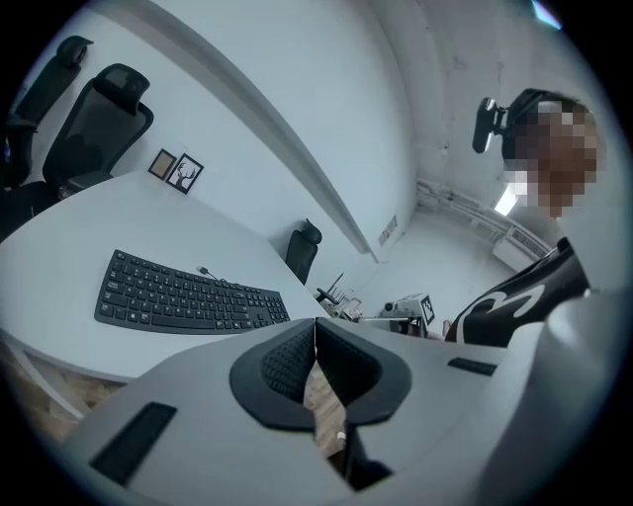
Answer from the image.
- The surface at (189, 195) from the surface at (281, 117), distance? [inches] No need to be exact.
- 29 inches
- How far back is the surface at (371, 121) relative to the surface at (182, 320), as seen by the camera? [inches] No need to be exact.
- 34 inches
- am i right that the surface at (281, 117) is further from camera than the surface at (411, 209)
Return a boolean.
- false
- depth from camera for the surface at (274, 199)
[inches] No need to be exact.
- 44 inches
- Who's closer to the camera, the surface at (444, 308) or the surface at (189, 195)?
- the surface at (189, 195)
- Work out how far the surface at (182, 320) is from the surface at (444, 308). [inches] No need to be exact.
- 123 inches
